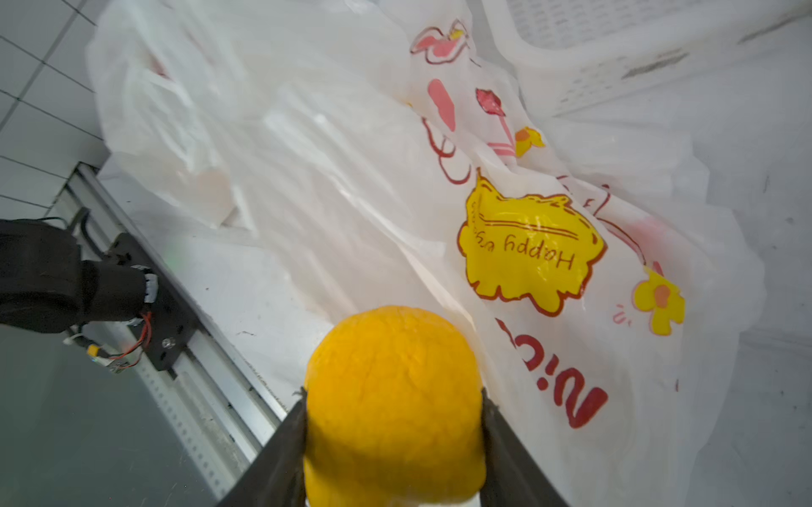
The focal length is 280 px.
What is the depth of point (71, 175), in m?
0.479
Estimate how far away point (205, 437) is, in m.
0.298
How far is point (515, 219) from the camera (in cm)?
15.1
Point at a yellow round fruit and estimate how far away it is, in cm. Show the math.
Pixel: (396, 395)
Opposite edges: (307, 406), (481, 406)
Size in pixels = 481 - 307 = 174 px
Actual size ≈ 5.1 cm
Depth = focal length × actual size / size in pixels = 280 × 5.1 / 174 = 8.2 cm
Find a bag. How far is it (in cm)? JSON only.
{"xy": [526, 246], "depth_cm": 14.7}
